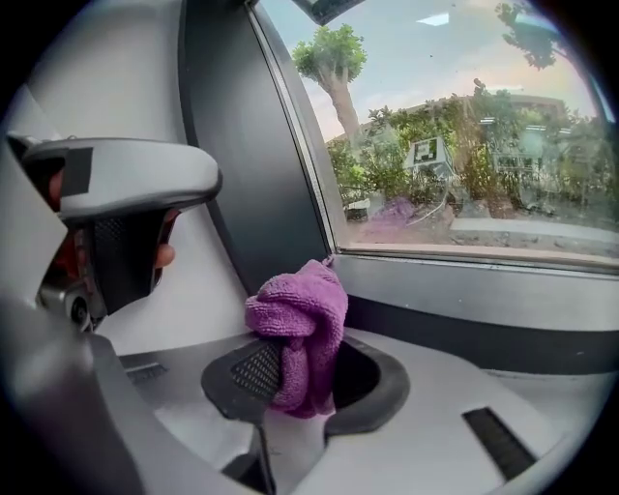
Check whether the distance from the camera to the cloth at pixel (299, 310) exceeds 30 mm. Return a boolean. True
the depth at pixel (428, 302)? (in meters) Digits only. 0.088
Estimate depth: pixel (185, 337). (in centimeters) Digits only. 12.1
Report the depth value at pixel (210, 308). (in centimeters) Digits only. 14.3
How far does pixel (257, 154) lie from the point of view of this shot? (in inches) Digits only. 5.1
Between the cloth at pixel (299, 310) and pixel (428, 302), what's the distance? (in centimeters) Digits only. 9.5
